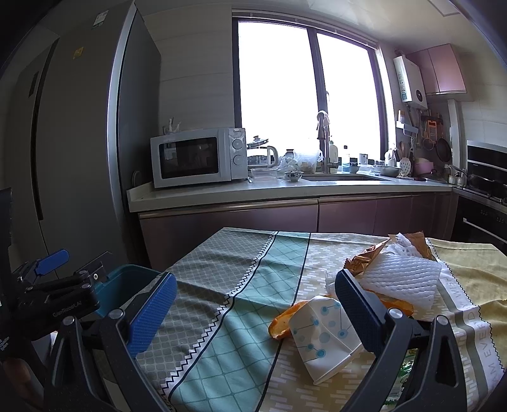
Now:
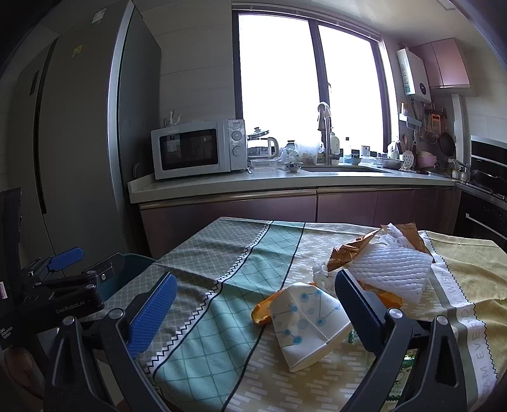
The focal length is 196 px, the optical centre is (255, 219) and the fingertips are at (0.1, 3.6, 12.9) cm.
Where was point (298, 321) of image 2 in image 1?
[320, 335]
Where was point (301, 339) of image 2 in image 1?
[324, 352]
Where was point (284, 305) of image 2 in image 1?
[305, 319]
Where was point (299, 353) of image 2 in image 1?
[323, 366]
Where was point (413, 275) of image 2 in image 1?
[425, 282]
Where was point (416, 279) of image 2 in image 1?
[428, 286]
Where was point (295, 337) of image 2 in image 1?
[318, 350]
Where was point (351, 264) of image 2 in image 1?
[364, 275]
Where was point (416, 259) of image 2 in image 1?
[427, 267]
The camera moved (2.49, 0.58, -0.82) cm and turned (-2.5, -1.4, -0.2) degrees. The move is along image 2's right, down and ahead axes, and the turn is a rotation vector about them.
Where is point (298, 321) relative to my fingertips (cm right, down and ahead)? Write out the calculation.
In image 1: (320, 335)
Lens distortion: too large to triangulate
Estimated depth ≈ 17.0 cm
Right of the camera ≈ 4.3 cm
Down from the camera ≈ 10.1 cm
Offset = (right, down, depth) − fingertips = (4.3, 10.1, 17.0) − (0.1, 3.6, 12.9) = (4.2, 6.5, 4.1) cm
Between the fingers? no
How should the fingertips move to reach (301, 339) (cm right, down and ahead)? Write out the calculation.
In image 1: (324, 352)
Lens distortion: too large to triangulate
Estimated depth ≈ 15.6 cm
Right of the camera ≈ 4.4 cm
Down from the camera ≈ 11.4 cm
Offset = (right, down, depth) − fingertips = (4.4, 11.4, 15.6) − (0.1, 3.6, 12.9) = (4.3, 7.8, 2.7) cm
Between the fingers? no
